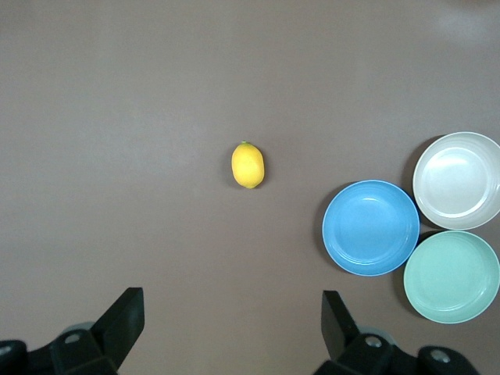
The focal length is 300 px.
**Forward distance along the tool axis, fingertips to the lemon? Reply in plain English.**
I'd say 41.2 cm.

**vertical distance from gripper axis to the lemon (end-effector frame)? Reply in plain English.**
That's 8.3 cm up, gripper frame.

